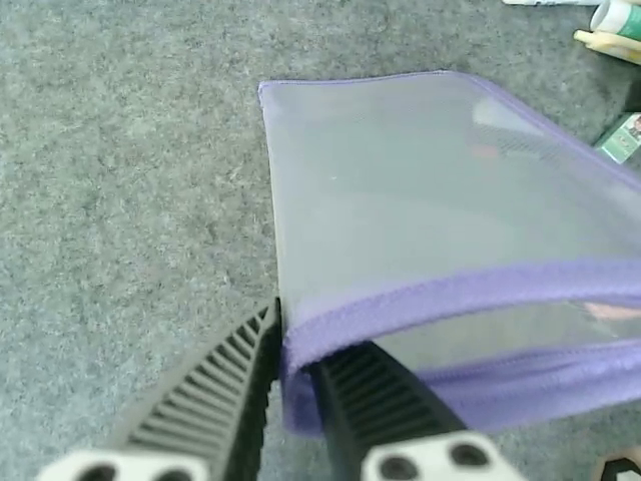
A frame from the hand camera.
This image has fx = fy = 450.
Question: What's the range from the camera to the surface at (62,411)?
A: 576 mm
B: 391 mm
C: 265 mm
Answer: C

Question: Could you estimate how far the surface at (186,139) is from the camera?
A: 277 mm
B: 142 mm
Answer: A

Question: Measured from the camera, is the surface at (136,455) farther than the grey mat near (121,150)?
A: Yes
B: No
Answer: B

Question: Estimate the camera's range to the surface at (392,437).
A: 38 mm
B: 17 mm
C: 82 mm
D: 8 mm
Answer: C

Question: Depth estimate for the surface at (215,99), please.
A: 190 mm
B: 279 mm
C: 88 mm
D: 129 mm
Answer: B

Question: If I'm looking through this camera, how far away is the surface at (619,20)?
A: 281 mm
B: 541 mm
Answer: A

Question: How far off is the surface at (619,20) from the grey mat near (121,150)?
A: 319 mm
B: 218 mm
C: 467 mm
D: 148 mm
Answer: A

